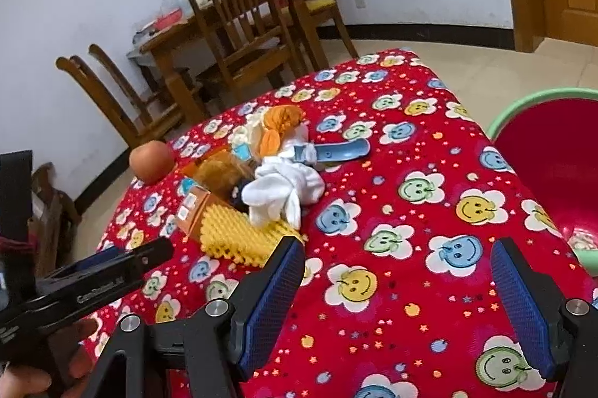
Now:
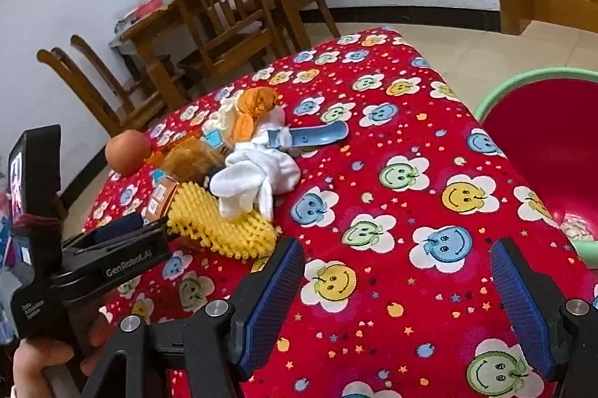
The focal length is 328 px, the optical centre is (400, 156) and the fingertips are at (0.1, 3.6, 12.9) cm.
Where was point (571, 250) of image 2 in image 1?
[572, 257]
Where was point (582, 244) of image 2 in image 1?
[587, 254]
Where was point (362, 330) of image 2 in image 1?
[381, 328]
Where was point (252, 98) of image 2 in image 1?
[278, 115]
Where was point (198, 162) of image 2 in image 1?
[228, 173]
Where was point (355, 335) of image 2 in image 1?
[375, 333]
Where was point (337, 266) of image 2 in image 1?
[359, 270]
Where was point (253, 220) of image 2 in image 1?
[280, 228]
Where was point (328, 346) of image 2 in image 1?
[350, 342]
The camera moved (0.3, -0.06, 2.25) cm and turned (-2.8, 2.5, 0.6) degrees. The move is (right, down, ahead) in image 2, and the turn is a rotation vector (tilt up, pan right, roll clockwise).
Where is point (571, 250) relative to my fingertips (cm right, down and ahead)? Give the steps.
Match in image 1: (572, 257)
Lens distortion: too large to triangulate
Estimated depth ≈ 17.1 cm
Right of the camera ≈ 10.2 cm
Down from the camera ≈ 5.6 cm
From the fingertips = (right, down, depth) - fingertips = (10.2, 5.6, 17.1) - (0.1, 3.6, 12.9) = (10.1, 2.0, 4.2) cm
Between the fingers? no
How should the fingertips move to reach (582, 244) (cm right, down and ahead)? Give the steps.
Match in image 1: (587, 254)
Lens distortion: too large to triangulate
Estimated depth ≈ 20.3 cm
Right of the camera ≈ 13.0 cm
Down from the camera ≈ 6.4 cm
From the fingertips = (right, down, depth) - fingertips = (13.0, 6.4, 20.3) - (0.1, 3.6, 12.9) = (12.9, 2.8, 7.4) cm
Between the fingers? no
